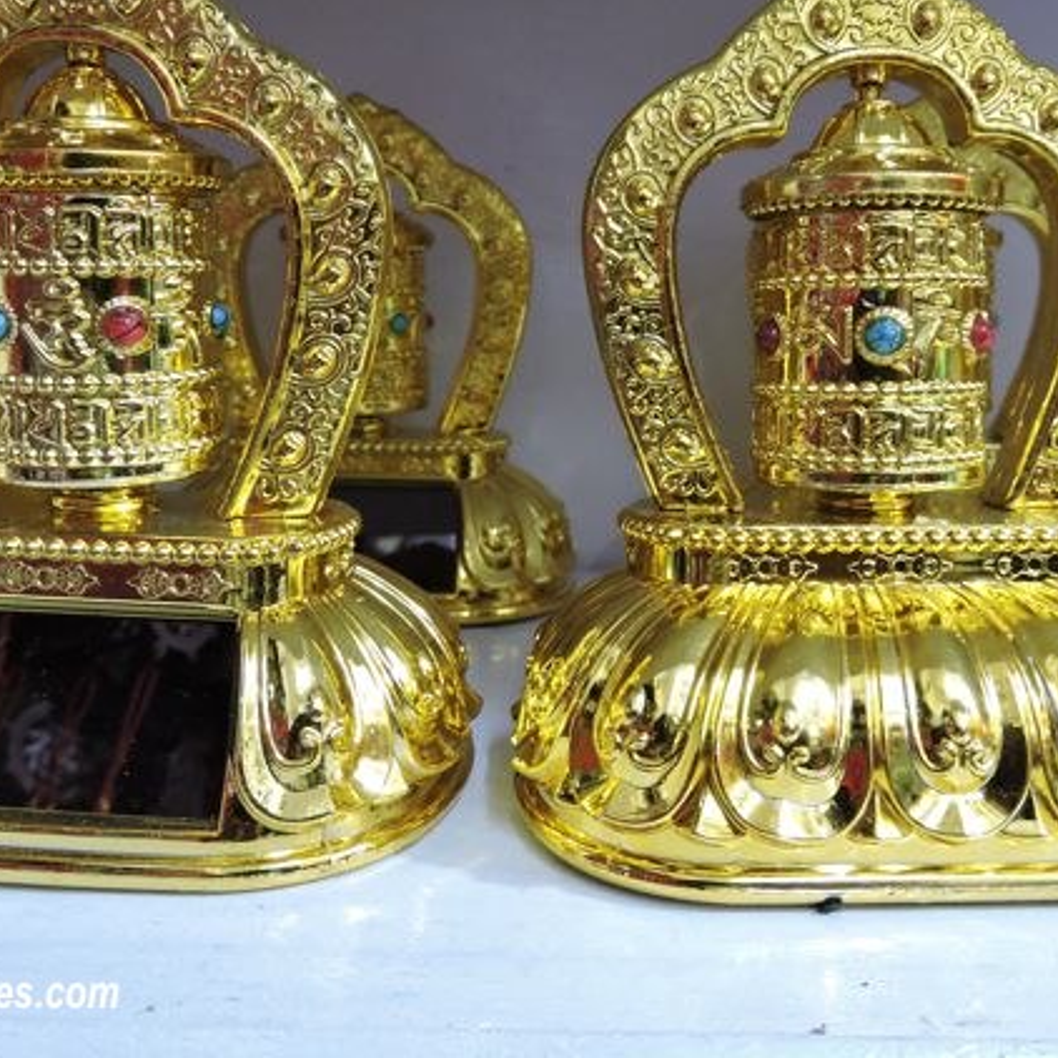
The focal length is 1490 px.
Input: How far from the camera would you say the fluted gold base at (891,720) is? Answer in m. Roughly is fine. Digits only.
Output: 0.18
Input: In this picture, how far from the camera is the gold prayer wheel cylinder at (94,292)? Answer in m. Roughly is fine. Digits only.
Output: 0.18
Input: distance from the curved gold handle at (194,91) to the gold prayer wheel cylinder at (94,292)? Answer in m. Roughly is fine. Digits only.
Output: 0.03
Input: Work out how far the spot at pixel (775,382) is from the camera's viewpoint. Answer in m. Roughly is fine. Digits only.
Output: 0.19
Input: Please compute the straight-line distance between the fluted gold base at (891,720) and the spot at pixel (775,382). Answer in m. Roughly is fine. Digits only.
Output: 0.05
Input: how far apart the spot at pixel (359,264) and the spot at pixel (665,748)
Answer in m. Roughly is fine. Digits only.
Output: 0.07
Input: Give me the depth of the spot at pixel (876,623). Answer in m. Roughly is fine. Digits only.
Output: 0.19
